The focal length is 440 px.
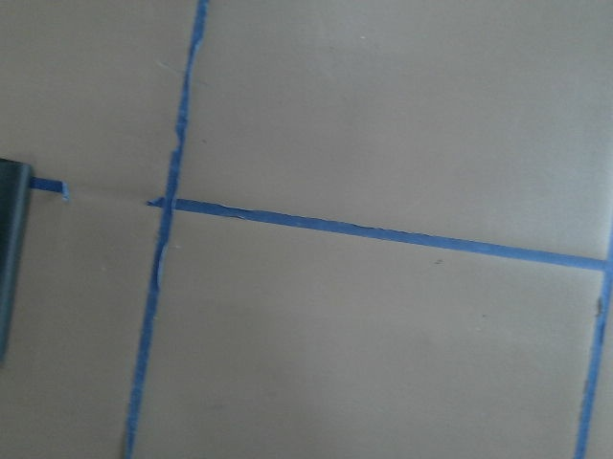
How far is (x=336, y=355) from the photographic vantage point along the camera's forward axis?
39.3 cm

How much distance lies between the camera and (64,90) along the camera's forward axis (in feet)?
1.243

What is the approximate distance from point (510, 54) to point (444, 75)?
0.208 ft

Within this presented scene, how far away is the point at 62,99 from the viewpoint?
37.9cm

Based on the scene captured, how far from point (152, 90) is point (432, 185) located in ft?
0.850

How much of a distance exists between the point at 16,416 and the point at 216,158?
281 mm

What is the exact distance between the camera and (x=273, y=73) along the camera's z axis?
38.8cm

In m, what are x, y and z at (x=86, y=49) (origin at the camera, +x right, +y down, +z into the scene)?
(-0.190, -0.154, 0.380)

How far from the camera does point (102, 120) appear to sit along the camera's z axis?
1.249 ft

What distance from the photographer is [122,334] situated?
0.382 m

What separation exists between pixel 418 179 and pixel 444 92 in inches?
3.23

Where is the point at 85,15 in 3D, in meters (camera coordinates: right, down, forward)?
(-0.191, -0.183, 0.380)

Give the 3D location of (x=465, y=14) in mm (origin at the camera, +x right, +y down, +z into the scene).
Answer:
(141, -192, 398)

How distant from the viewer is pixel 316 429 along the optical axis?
39.2cm

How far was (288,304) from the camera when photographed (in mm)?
390

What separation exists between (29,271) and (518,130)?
1.467ft

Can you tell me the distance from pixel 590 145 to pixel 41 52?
0.493 meters

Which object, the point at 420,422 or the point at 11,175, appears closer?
the point at 11,175

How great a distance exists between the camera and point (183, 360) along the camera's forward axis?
15.18 inches
